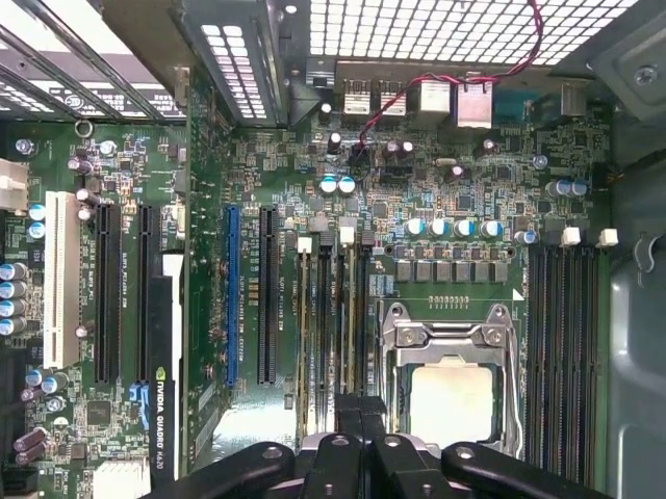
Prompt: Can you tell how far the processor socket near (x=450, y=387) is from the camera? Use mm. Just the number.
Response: 213

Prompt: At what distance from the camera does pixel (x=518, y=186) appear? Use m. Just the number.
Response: 0.223

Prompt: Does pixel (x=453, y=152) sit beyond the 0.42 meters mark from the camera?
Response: no

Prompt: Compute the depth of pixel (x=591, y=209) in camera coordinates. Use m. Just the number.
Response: 0.225

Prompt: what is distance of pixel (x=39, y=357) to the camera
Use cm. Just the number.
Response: 20.5

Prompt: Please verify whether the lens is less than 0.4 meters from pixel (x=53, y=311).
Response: yes

